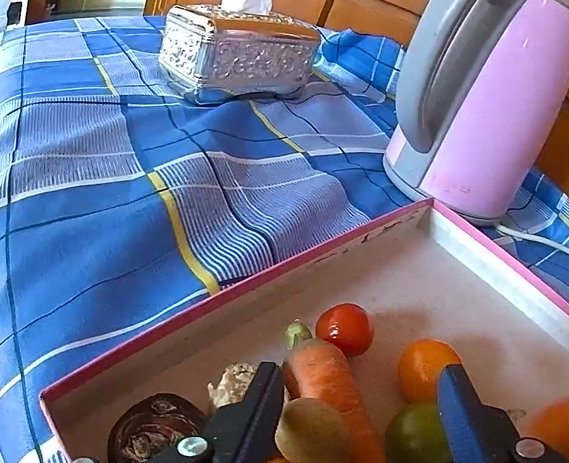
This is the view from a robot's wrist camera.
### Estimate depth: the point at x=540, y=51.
Roughly 247 mm.

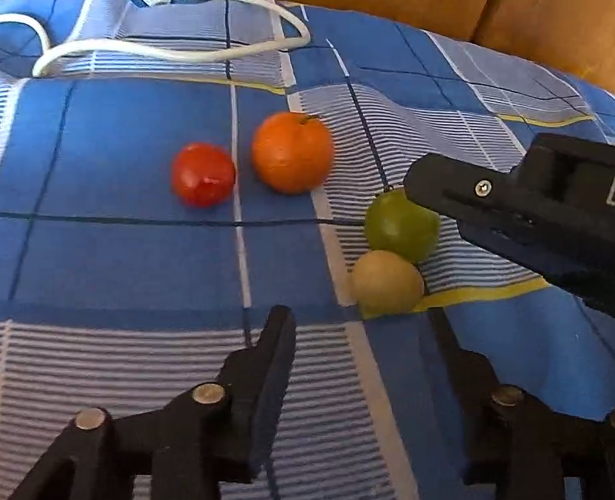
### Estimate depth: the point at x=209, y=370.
Roughly 131 mm.

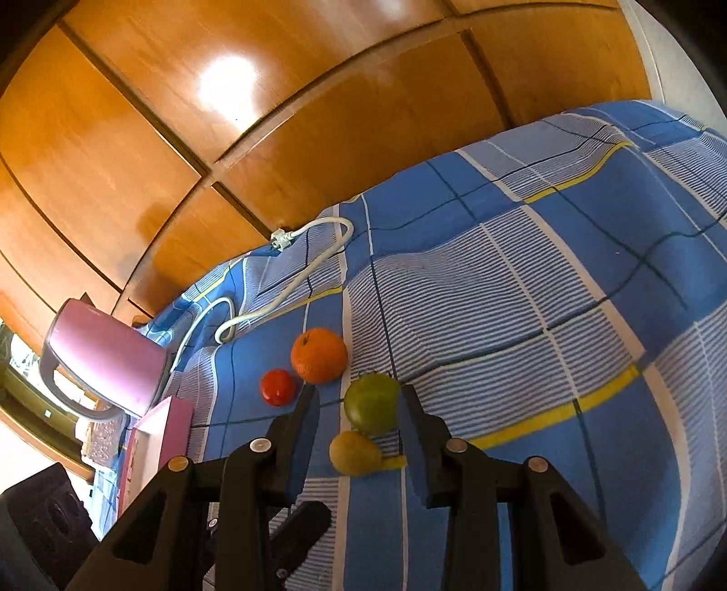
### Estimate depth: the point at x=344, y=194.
Roughly 357 mm.

